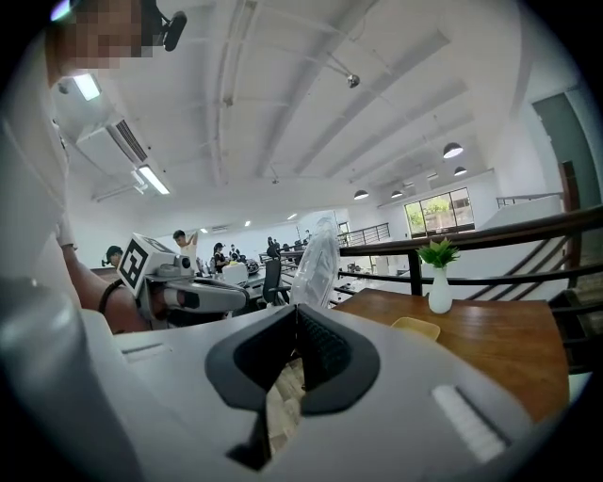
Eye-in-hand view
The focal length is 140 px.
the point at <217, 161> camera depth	3.01 meters
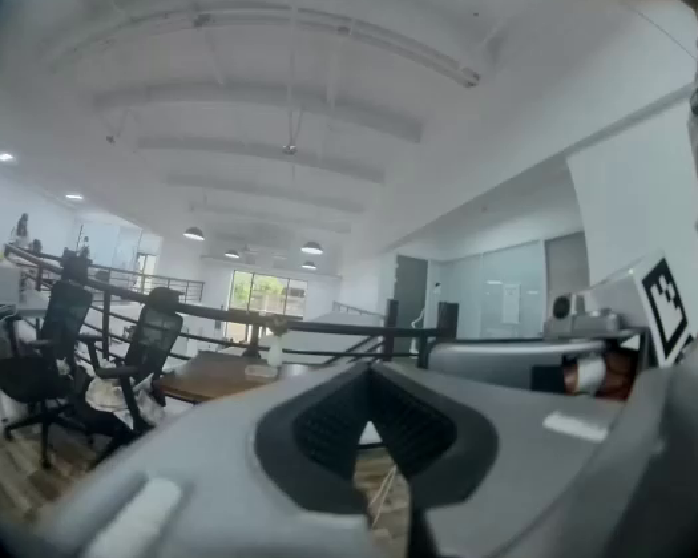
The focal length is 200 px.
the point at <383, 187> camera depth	4.04 meters
